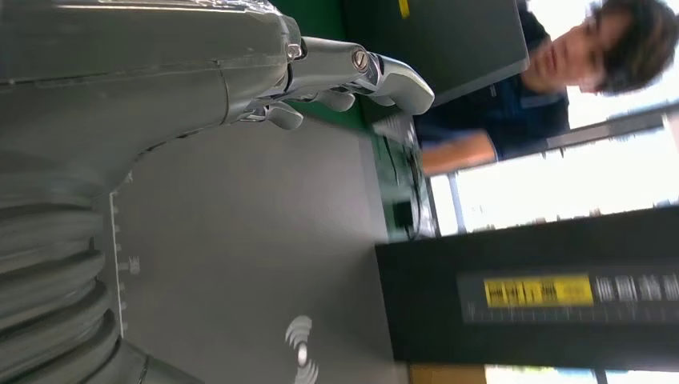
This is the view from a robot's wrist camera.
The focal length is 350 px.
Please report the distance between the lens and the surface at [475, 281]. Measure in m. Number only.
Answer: 0.381
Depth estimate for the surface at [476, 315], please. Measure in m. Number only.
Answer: 0.381
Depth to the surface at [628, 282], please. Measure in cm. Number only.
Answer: 31.6
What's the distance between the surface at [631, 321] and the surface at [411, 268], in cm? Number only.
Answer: 21.3
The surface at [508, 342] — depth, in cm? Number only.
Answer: 36.5
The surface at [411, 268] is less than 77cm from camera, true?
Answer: yes
